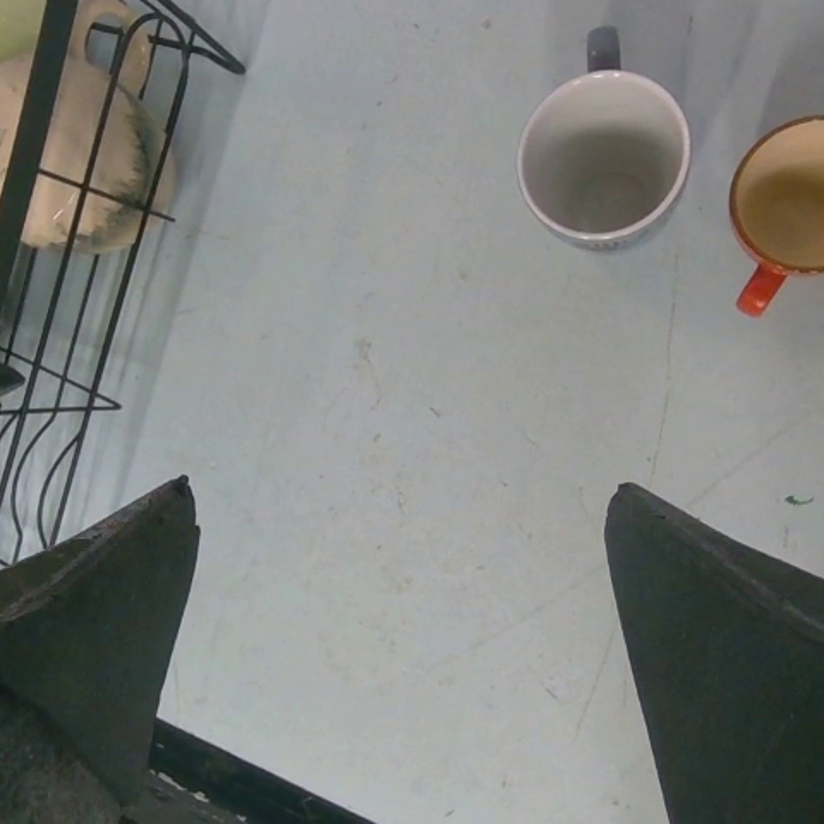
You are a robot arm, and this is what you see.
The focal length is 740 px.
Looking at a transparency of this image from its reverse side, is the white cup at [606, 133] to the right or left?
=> Left.
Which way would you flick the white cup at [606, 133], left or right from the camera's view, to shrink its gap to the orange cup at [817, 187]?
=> Right.
